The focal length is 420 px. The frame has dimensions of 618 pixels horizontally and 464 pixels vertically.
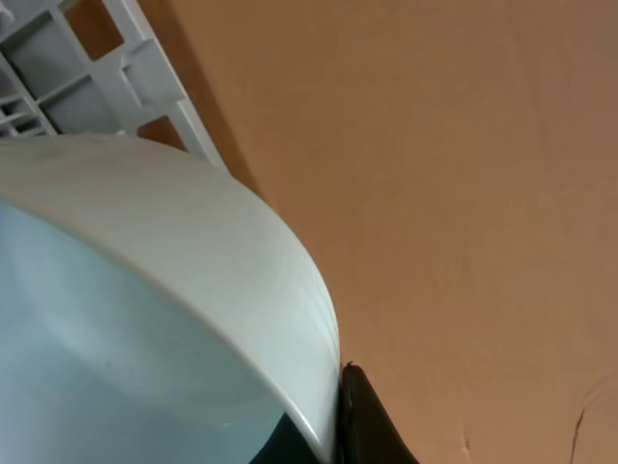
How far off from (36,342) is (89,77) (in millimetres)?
145

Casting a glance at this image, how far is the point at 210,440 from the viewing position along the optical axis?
0.434 feet

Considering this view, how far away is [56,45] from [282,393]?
22.7 centimetres

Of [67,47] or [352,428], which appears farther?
[67,47]

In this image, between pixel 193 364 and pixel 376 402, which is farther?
pixel 193 364

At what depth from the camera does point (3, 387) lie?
0.424 feet

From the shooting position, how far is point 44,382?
0.136 metres

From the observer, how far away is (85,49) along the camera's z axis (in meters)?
0.215

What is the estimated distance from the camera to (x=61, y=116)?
0.766 feet

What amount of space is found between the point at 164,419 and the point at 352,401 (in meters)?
0.094

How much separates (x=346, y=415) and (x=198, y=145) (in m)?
0.188

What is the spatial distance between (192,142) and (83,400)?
0.446ft

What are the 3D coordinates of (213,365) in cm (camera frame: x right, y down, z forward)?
(-3.0, 4.3, 13.5)

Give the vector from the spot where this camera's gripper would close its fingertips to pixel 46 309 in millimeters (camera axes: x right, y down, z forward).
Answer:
(-88, -10, 41)

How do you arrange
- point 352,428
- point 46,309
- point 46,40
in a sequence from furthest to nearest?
1. point 46,40
2. point 46,309
3. point 352,428

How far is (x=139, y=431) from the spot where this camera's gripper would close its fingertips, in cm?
8.0

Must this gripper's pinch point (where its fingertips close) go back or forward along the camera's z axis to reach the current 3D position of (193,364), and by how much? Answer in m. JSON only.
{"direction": "forward", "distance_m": 0.044}

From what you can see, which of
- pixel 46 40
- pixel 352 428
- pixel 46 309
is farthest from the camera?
pixel 46 40

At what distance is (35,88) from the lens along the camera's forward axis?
228 mm

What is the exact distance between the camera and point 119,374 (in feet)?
0.475

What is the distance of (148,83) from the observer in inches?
8.47

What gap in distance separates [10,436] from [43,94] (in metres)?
0.176

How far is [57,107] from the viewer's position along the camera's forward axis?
9.11 inches

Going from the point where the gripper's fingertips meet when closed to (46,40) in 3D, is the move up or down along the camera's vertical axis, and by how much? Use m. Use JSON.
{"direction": "up", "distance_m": 0.130}

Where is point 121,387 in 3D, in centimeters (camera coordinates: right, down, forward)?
(-6.3, 5.2, 14.4)

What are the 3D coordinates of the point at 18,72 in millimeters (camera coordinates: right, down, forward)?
(-152, -83, 226)
